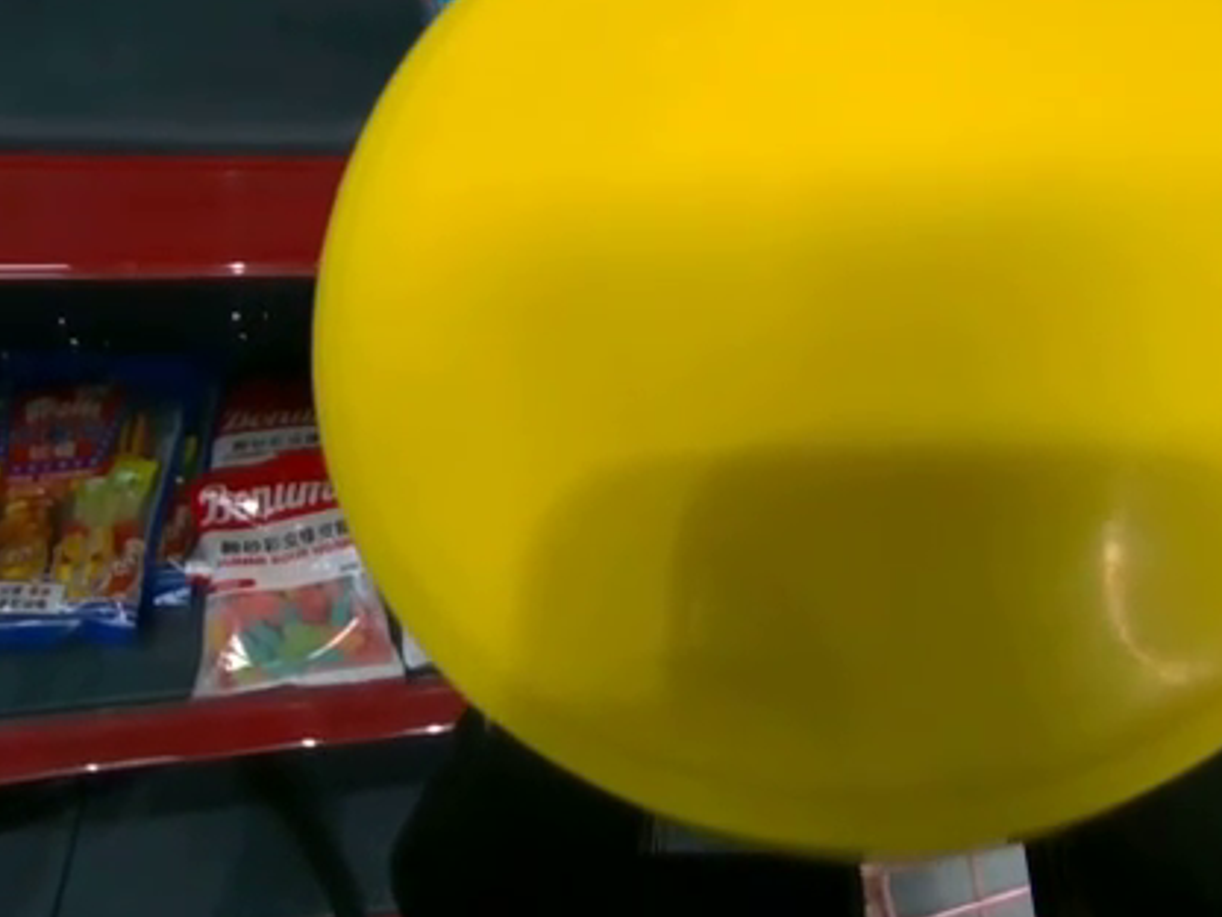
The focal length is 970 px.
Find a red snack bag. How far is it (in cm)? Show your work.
Pixel: (295, 603)
Edge pixels: (278, 456), (300, 684)
Apparent span = √((300 - 278)² + (684 - 456)²) = 229 px
Physical span ≈ 16.6 cm
Depth = focal length · physical span / apparent span = 970 · 16.6 / 229 = 70.3 cm
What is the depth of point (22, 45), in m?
0.339
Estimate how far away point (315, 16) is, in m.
0.383
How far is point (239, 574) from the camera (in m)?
0.657
